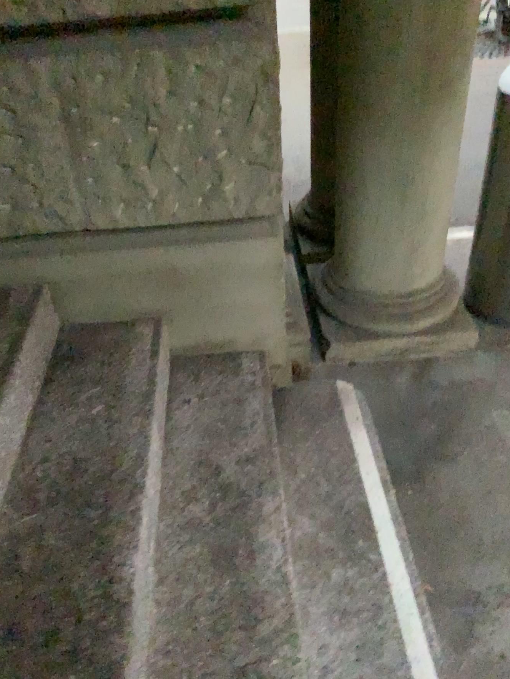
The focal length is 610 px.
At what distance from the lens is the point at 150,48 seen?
4.57 feet

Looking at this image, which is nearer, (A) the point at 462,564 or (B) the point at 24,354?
(B) the point at 24,354

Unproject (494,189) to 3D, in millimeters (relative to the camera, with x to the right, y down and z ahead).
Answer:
(884, -554, 2267)

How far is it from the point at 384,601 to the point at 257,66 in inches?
51.0

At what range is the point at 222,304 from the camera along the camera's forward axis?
6.09 ft

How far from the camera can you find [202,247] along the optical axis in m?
1.73

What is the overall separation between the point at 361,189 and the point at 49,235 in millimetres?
1057

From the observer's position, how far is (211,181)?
63.2 inches

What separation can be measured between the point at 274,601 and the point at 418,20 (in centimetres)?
158

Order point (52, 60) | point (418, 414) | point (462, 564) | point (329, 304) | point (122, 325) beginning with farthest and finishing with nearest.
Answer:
point (329, 304)
point (418, 414)
point (122, 325)
point (462, 564)
point (52, 60)

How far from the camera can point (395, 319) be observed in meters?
2.33

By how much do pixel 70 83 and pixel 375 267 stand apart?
1245 millimetres

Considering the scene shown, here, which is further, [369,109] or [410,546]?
[369,109]

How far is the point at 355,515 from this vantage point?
1636mm

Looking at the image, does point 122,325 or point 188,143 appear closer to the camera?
point 188,143

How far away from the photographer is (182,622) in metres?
1.27

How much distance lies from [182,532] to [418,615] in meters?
0.58

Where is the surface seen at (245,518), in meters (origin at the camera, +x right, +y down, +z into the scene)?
(-0.02, 0.43, 1.46)

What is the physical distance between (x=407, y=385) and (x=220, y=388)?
77 centimetres

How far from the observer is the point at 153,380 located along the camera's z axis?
66.0 inches

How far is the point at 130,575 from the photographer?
118cm

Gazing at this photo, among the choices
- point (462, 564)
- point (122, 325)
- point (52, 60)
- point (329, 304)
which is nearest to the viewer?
point (52, 60)

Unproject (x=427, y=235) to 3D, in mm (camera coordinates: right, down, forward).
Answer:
(615, -369, 2181)
